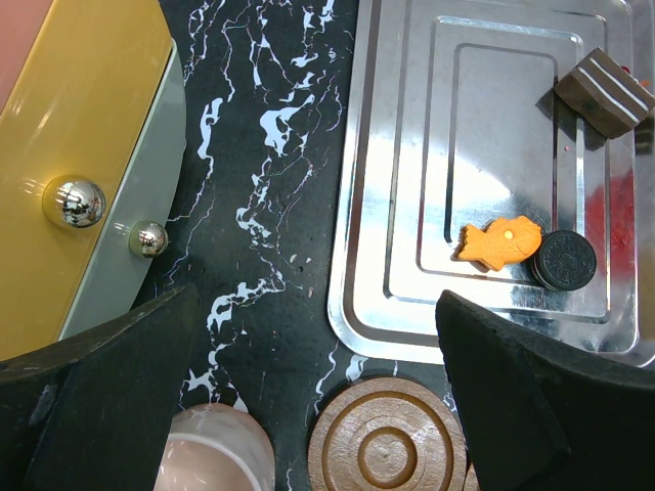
camera-to-pixel (x=324, y=45) distance = 0.331 m
Euclidean pixel (x=595, y=55)–pixel (x=401, y=196) = 0.186 m
pixel (x=360, y=376) depth value = 0.289 m
pixel (x=250, y=360) to pixel (x=130, y=240) dist = 0.119 m
depth to pixel (x=250, y=360) = 0.289 m
pixel (x=130, y=240) compared to pixel (x=401, y=196), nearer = pixel (x=130, y=240)
